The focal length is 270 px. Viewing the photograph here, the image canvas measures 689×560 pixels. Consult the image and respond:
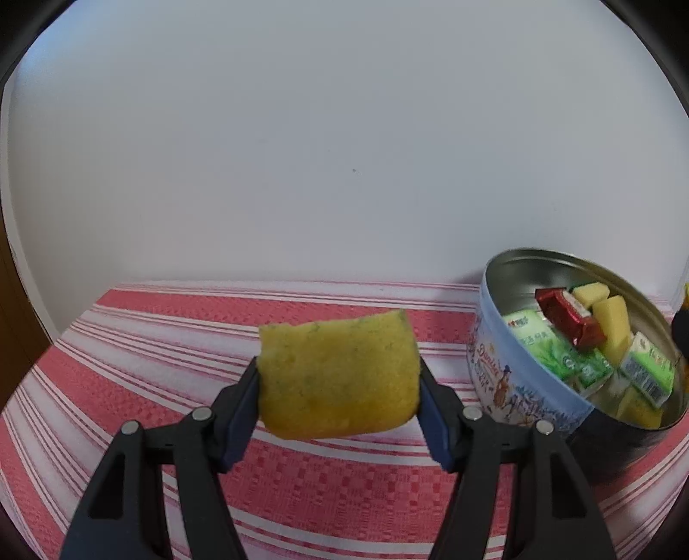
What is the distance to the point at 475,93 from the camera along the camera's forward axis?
0.621 ft

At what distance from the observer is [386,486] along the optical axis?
0.383ft

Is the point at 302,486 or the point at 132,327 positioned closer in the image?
the point at 302,486

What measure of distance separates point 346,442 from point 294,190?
25.5 centimetres

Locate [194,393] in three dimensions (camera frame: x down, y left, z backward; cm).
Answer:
(8.0, 11.6, -17.7)

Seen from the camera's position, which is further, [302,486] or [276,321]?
[276,321]

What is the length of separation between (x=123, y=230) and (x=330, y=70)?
0.42m

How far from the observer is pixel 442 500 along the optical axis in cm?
10.4

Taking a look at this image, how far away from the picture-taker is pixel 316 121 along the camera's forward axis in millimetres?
236

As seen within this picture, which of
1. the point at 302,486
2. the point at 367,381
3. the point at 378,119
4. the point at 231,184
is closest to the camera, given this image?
the point at 367,381

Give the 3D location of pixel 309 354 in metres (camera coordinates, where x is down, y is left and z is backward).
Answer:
(0.025, 0.012, -0.106)

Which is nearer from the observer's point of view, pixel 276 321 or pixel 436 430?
pixel 436 430

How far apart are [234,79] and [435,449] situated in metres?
0.37

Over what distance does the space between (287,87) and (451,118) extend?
0.18 metres

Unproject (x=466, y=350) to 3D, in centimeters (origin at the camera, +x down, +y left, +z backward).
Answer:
(4.9, -10.9, -20.5)

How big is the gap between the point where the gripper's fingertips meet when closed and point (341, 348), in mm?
27

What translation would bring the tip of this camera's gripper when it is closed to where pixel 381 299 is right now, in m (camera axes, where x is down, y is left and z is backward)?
(-0.029, -0.045, -0.150)

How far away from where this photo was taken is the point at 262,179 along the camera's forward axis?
27.6cm

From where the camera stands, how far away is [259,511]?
0.10m

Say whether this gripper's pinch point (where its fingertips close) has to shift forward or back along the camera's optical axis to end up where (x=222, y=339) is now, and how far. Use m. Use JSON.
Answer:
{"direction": "forward", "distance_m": 0.104}

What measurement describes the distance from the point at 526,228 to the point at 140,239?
1.869 ft

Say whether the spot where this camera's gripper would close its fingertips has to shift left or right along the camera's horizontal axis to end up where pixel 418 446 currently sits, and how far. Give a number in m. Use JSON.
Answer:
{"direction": "right", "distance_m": 0.049}

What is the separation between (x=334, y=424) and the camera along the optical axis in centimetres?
9.5

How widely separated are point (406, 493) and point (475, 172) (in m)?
0.29

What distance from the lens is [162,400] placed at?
0.547ft

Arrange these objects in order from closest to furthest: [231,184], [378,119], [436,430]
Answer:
[436,430] < [378,119] < [231,184]

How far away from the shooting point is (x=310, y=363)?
10.4 centimetres
